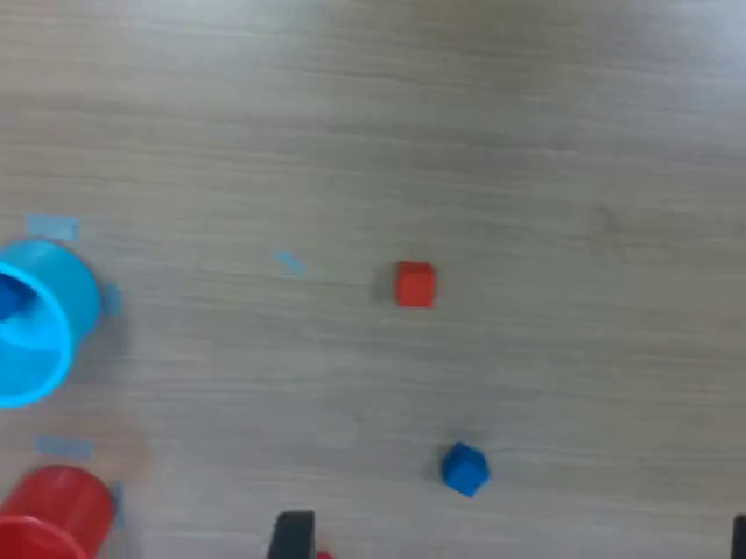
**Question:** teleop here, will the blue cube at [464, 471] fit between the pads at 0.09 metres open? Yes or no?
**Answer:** yes

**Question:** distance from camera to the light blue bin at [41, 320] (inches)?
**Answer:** 20 inches

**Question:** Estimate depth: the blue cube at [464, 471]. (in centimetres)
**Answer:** 53 centimetres

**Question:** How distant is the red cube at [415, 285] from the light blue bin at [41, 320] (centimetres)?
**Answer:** 26 centimetres

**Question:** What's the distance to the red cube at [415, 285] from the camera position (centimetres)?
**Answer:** 48 centimetres

